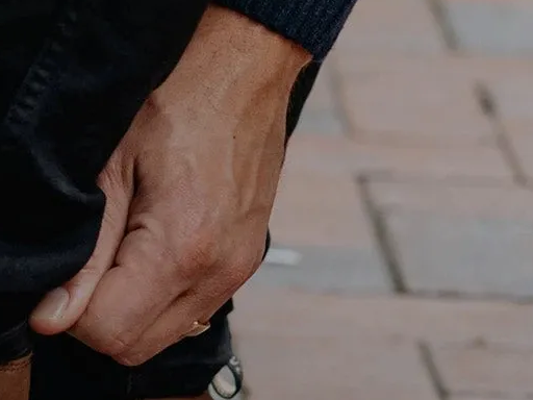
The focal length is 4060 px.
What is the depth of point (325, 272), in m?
2.142
